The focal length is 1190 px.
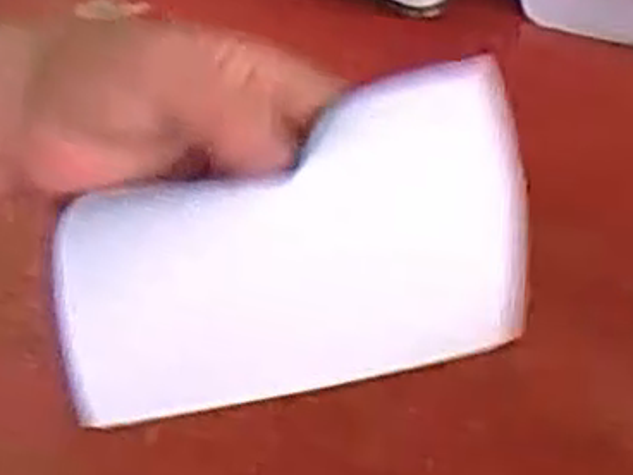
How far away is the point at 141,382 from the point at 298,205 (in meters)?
0.08

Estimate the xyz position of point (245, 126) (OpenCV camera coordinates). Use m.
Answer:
(-0.023, -0.036, 0.402)

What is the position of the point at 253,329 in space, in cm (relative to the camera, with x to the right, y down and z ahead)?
(-2.1, 3.1, 40.1)

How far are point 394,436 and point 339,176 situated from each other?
0.19 metres

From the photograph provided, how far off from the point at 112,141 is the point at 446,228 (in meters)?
0.12

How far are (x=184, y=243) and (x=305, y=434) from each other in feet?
0.56

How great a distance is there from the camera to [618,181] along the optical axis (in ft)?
2.16

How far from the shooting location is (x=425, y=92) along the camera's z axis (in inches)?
15.65

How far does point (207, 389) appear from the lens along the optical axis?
409 millimetres

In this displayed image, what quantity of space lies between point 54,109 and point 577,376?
0.28 m

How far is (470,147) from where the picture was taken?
1.281 ft

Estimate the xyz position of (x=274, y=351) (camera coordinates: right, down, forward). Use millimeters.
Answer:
(-14, 39, 405)

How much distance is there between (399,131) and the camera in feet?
1.27

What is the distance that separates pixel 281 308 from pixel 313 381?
2.9cm

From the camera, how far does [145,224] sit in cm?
39.6

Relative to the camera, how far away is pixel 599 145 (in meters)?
0.68

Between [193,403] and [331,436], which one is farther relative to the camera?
[331,436]

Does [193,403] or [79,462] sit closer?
[193,403]

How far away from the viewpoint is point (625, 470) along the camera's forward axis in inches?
20.27

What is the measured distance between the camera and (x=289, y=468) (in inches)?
20.68
